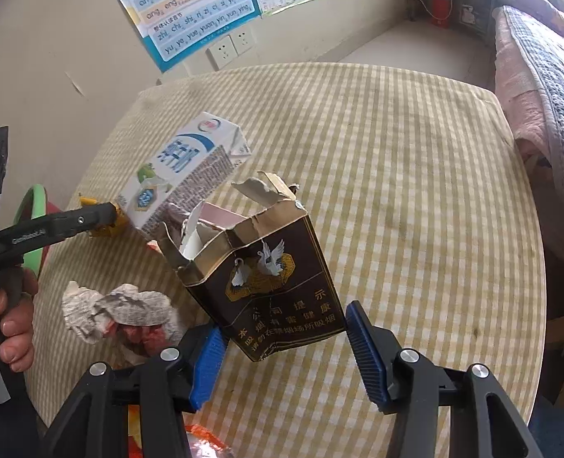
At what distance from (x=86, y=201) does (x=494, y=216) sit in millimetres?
350

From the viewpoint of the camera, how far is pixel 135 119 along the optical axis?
1.028ft

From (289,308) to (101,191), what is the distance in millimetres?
284

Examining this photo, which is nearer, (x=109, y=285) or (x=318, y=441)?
(x=318, y=441)

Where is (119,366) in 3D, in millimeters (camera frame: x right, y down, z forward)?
(-135, 110, 153)

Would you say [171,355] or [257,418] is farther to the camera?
[257,418]

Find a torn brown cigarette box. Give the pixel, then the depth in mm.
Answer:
(263,280), 93 mm

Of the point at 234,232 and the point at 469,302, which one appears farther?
the point at 469,302

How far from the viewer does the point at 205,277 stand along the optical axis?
83 mm

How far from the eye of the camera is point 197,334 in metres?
0.089

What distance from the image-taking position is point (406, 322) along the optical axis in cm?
13.0

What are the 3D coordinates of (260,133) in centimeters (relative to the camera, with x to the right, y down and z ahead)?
(-2.1, -9.0, 22.6)

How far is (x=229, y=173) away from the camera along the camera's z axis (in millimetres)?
206

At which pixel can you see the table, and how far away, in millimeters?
[392,139], 192 millimeters

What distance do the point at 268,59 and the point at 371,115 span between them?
0.768 metres

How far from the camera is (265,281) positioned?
94 millimetres

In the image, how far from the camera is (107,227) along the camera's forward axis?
0.199 meters

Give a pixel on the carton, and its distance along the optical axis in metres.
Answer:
[181,176], 0.171 metres

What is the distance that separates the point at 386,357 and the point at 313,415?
0.266ft

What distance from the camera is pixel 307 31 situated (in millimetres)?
804

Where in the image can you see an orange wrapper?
(211, 456)

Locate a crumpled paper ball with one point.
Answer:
(118, 308)
